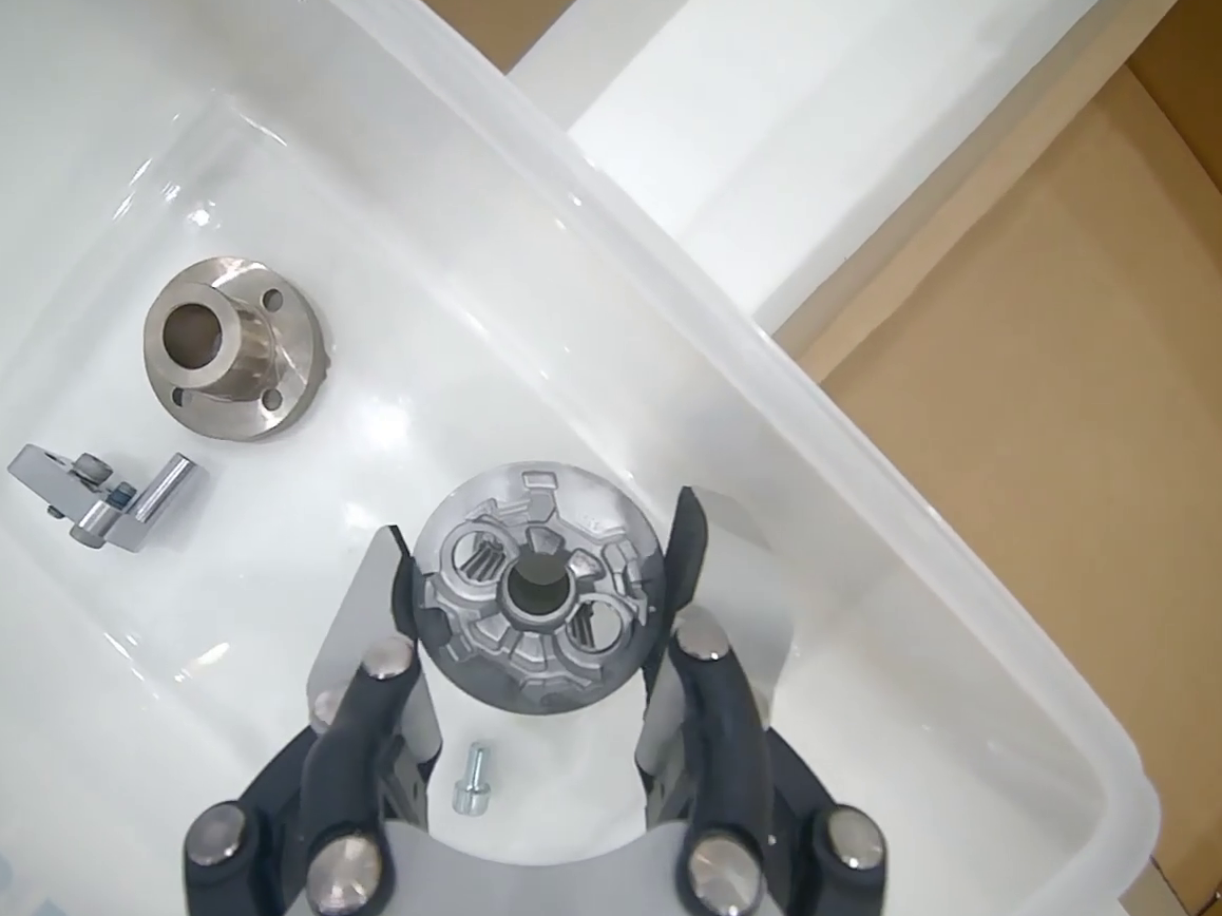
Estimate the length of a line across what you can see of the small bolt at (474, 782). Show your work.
Actual span ≈ 2.5 cm
Edge pixels: (466, 815), (484, 743)
Span in pixels = √((484 - 466)² + (815 - 743)²) = 74 px
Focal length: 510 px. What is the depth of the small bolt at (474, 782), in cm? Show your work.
Distance = focal length · actual span / span in pixels = 510 · 2.5 / 74 = 17.2 cm
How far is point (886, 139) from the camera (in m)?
0.15
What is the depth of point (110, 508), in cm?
14.7
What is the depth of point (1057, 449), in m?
0.16
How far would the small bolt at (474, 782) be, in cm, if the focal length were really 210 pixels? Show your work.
Distance = focal length · actual span / span in pixels = 210 · 2.5 / 74 = 7.1 cm
